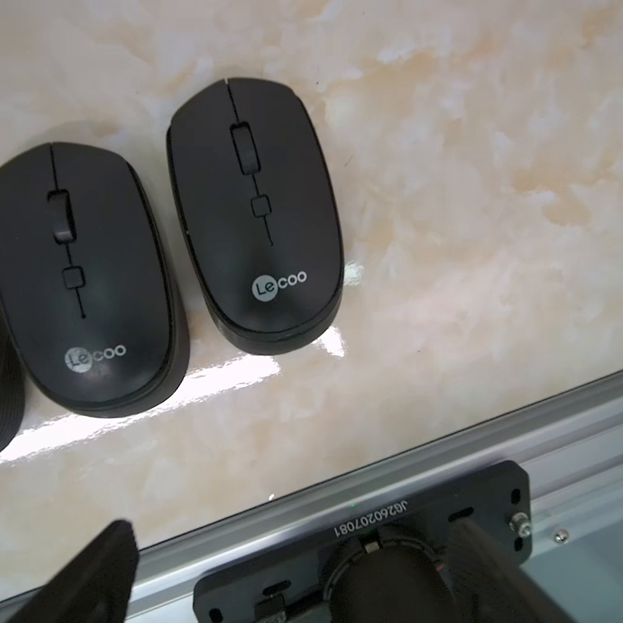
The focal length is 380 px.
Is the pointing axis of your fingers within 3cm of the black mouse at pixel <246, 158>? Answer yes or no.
no
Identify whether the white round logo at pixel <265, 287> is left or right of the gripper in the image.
left
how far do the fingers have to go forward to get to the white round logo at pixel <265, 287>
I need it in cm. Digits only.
6.9
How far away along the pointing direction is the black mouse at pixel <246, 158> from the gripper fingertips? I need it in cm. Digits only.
8.1
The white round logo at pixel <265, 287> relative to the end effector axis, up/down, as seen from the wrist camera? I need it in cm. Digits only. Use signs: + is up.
3.8
